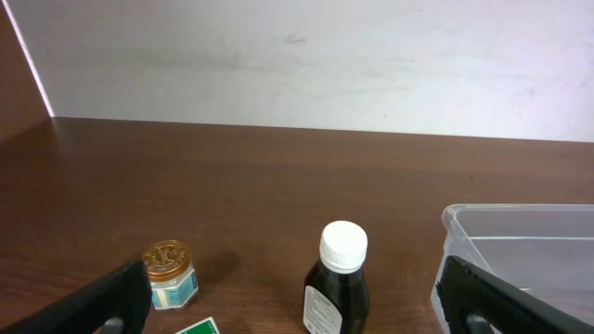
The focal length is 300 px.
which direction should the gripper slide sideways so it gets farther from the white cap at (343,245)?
left
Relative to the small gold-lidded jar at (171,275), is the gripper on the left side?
no
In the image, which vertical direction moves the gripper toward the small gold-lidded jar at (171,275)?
down
